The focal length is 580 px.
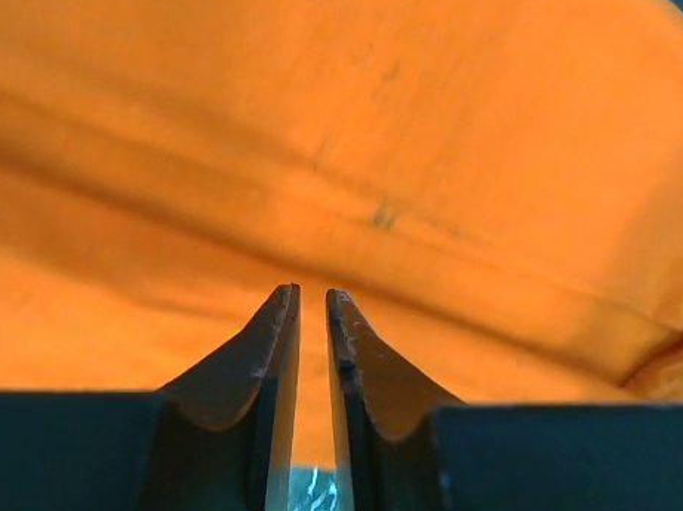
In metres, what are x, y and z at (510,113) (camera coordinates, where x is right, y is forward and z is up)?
(0.056, 0.191, 0.047)

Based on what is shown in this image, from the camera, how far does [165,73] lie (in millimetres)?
148

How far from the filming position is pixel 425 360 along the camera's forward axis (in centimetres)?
22.6

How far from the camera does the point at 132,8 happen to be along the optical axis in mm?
138

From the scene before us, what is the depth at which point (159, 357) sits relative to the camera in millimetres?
190

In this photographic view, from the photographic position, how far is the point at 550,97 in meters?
0.193

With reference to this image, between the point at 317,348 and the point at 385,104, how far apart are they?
0.090m

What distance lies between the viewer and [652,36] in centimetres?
19.8

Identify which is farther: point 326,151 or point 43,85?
point 326,151

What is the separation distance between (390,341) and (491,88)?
3.76 inches

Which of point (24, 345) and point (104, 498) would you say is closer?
point (104, 498)

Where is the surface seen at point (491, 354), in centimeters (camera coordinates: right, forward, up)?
(6.1, 24.0, -4.0)

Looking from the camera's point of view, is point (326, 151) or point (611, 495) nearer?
point (611, 495)

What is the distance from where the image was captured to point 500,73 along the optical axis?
182mm

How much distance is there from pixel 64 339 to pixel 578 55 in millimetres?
188

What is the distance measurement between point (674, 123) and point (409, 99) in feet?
0.374

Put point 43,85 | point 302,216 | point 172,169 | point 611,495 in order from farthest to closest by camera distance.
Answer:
point 302,216 → point 172,169 → point 43,85 → point 611,495

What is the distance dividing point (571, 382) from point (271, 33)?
7.97 inches

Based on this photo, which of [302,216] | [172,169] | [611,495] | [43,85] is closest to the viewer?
[611,495]

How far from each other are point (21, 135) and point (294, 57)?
2.95 inches

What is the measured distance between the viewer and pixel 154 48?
14.4 centimetres

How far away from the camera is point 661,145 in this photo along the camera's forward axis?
0.222 meters

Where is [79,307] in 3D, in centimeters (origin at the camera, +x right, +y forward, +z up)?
(-7.9, 17.1, -1.6)
